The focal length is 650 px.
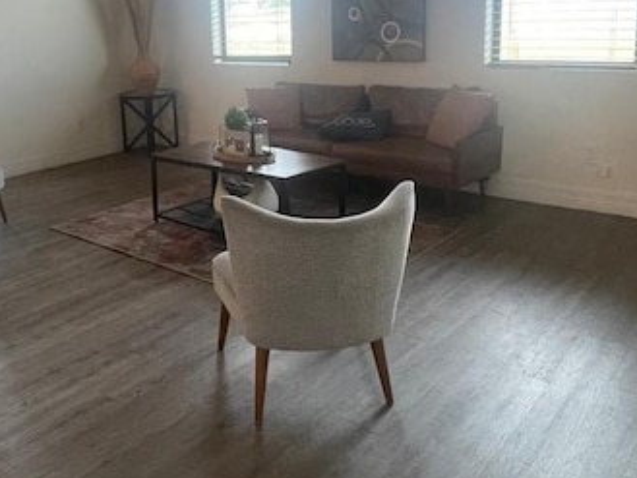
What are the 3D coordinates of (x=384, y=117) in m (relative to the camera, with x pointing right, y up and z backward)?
(0.48, 0.93, -4.95)

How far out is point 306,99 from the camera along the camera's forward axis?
5272mm

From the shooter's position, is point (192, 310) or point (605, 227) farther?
point (605, 227)

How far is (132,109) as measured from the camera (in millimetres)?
6414

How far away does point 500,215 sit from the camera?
181 inches

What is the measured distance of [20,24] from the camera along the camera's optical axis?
5.36m

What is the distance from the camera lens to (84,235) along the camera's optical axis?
4109 millimetres

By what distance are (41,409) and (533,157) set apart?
3682 millimetres

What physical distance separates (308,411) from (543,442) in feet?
2.48

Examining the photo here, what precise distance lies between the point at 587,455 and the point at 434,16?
136 inches

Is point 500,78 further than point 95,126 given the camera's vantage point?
No

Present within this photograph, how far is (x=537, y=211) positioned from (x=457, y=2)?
1.57m

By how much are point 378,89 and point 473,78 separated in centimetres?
69

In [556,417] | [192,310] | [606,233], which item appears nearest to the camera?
[556,417]

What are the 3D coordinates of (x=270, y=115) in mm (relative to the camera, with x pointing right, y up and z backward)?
(-401, 1024, -5289)

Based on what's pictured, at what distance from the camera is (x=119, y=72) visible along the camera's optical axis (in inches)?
253

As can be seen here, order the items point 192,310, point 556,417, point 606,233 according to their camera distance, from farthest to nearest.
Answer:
1. point 606,233
2. point 192,310
3. point 556,417

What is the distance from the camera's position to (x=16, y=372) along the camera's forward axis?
2.59 metres

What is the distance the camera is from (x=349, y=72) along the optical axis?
538cm

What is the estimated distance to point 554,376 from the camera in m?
2.75

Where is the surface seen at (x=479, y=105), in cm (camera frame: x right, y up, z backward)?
(105, 91, -449)

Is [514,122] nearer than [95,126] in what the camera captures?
Yes

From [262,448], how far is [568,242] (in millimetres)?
2561
